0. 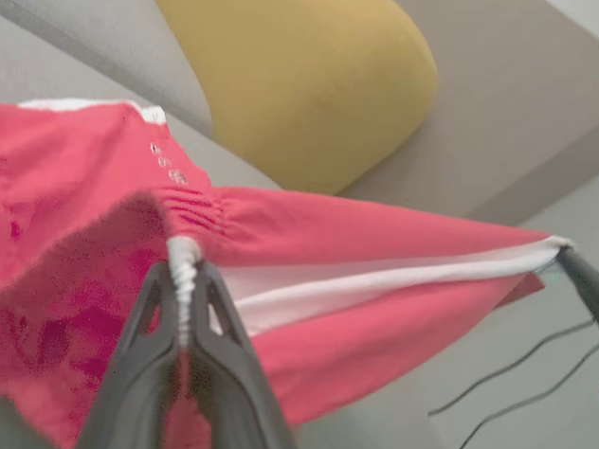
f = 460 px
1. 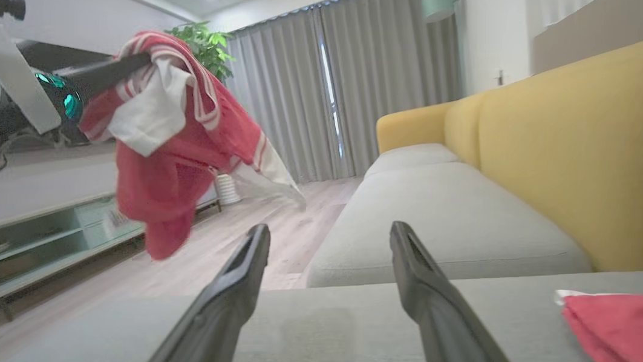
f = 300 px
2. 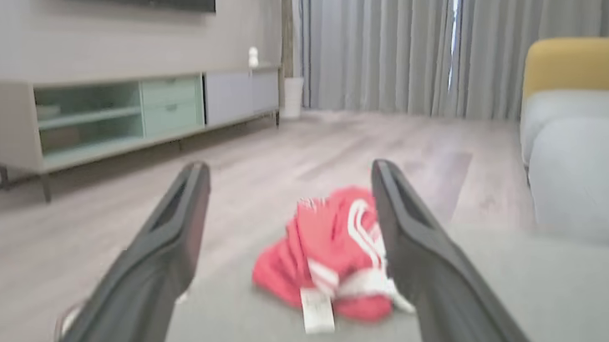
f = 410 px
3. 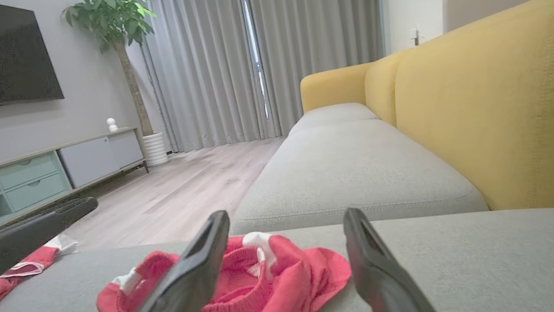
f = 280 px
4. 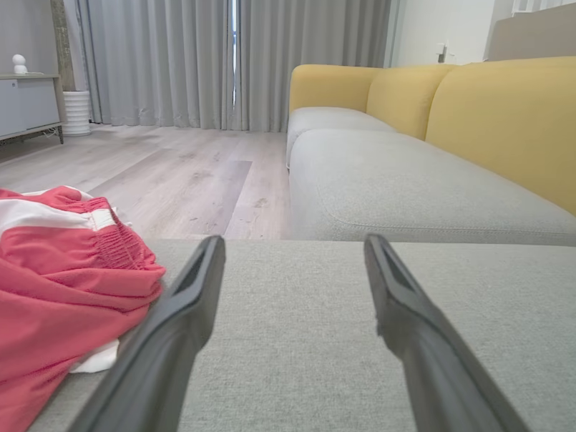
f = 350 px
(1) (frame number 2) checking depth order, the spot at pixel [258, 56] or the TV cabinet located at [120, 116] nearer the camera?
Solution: The TV cabinet located at [120, 116].
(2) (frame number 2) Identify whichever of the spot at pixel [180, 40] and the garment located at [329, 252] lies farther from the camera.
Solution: The spot at pixel [180, 40].
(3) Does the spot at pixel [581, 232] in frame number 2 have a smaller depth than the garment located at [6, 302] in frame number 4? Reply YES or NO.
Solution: NO.
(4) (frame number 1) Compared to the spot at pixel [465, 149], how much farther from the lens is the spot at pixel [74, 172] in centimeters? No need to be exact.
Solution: 53 cm.
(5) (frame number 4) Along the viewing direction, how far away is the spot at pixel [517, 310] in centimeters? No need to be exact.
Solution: 31 cm.
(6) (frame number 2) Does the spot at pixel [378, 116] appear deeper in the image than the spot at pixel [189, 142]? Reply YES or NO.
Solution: YES.
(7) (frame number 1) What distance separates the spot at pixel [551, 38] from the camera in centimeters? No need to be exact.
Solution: 133 cm.
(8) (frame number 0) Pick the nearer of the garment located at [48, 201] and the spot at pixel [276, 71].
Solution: The garment located at [48, 201].
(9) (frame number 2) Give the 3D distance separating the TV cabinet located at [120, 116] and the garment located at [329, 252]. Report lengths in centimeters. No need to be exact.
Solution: 192 cm.
